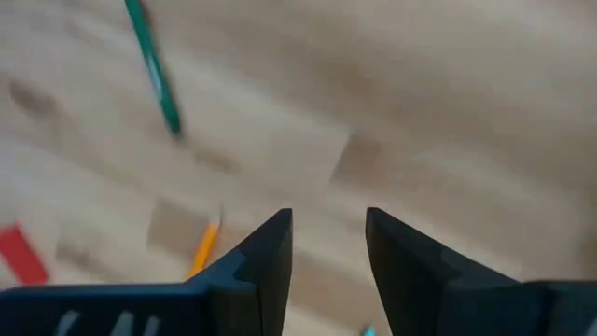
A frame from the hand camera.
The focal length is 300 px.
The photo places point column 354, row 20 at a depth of 170mm.
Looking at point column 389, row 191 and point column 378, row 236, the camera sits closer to point column 378, row 236.
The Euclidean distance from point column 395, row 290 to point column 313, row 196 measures 123mm.
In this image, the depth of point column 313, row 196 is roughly 201mm.
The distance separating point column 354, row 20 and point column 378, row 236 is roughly 130mm.
